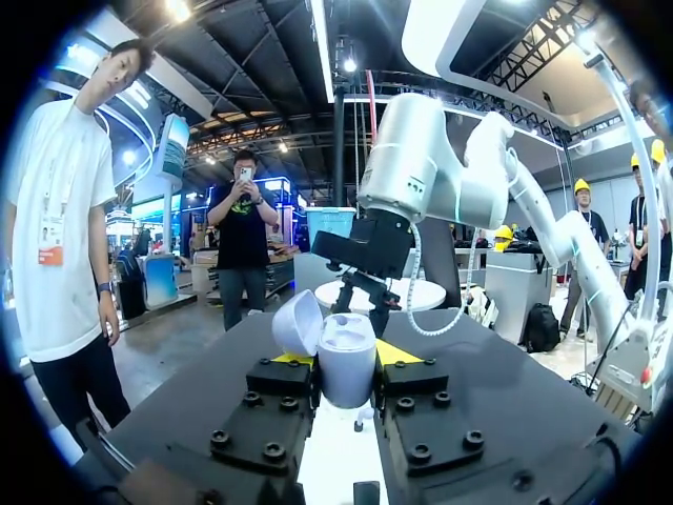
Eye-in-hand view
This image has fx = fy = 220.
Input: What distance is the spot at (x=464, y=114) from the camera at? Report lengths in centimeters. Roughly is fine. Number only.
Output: 269
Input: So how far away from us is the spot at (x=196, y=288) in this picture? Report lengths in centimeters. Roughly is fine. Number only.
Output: 321
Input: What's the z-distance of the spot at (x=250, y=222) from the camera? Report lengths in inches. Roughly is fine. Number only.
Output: 55
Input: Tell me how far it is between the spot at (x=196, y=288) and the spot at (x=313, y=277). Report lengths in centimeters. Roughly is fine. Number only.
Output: 307
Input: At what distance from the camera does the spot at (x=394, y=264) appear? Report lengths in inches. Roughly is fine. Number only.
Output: 10
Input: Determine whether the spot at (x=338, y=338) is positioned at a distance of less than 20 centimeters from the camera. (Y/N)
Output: Y
